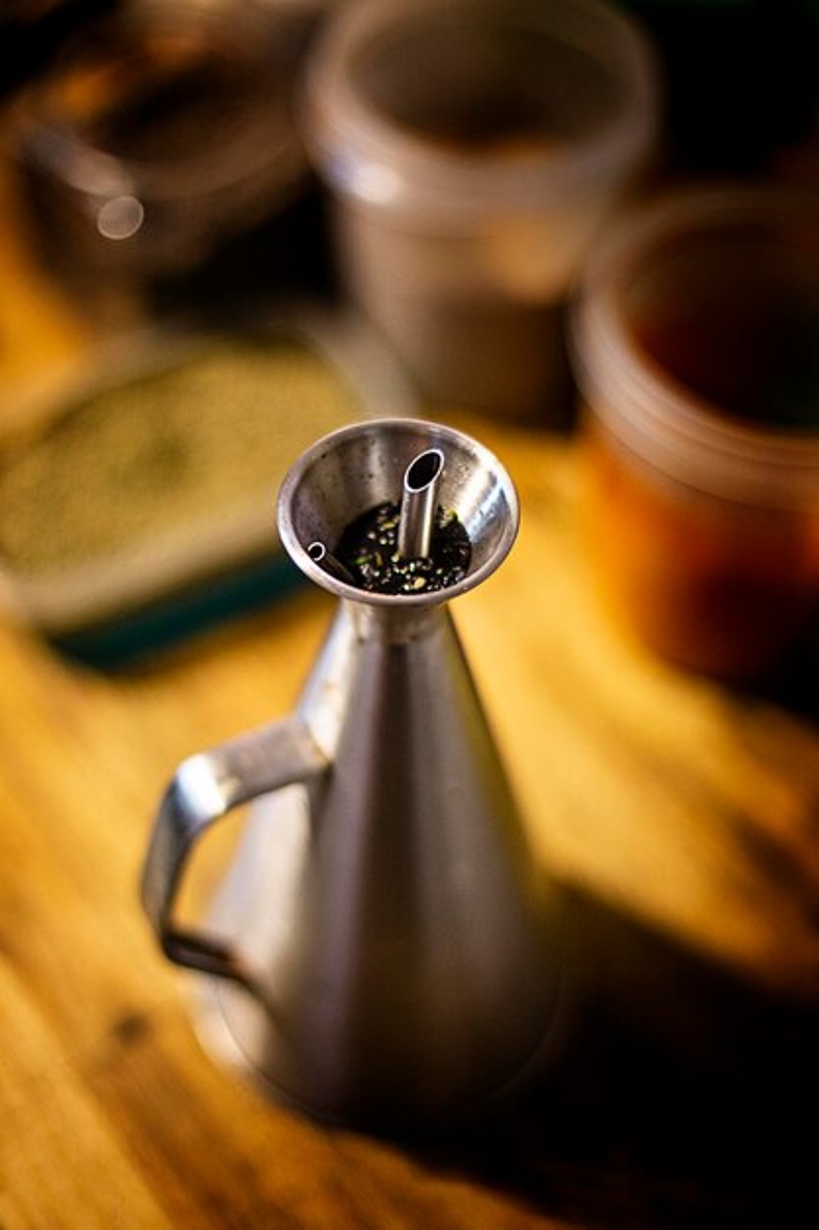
Not the length, the width: how wide is the conical metal body of oilcan?
(A) 24 mm
(B) 103 mm
(C) 39 mm
(D) 64 mm
(B)
Find the true width of the metal spout tube at x=419, y=503. I need it in mm.
8 mm.
I want to know how far the funnel-shaped opening is from the camera.
(A) 531 mm
(B) 1187 mm
(C) 1774 mm
(D) 794 mm
(A)
For a two-finger grasp, how wide is the funnel-shaped opening?
(A) 95 mm
(B) 36 mm
(C) 58 mm
(C)
What does the conical metal body of oilcan measure lengthwise?
(A) 109 mm
(B) 345 mm
(C) 61 mm
(D) 194 mm
(D)
